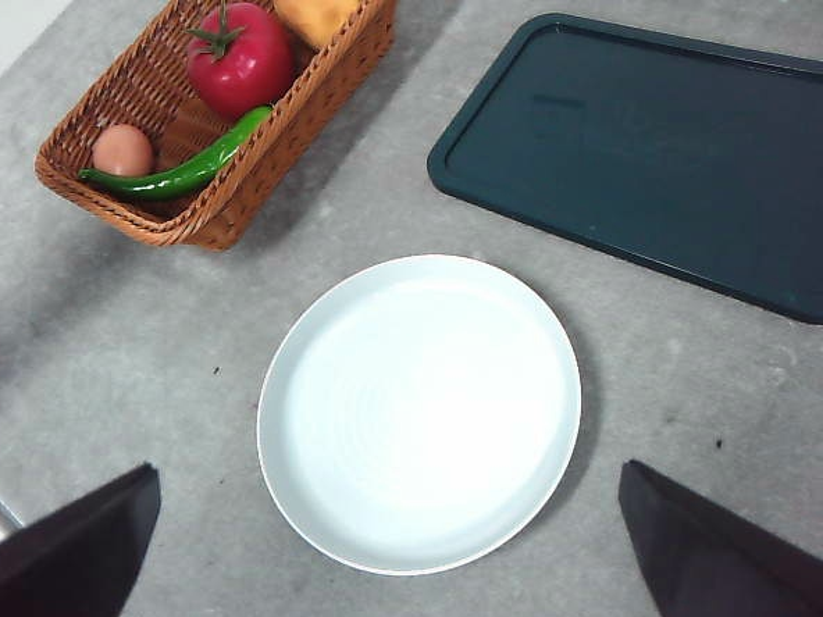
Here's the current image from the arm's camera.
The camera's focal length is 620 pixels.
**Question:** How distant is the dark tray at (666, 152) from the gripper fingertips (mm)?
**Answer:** 337

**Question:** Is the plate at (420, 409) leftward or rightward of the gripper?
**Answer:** right

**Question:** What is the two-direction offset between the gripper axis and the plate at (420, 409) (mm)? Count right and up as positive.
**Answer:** (18, -100)

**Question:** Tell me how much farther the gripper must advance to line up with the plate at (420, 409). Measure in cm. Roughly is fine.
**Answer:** 22

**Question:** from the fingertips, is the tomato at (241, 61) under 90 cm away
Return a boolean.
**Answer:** true

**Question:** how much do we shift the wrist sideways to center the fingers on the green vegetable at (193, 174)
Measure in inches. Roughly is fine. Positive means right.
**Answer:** -6

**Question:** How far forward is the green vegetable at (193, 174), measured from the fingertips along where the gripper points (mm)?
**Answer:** 369

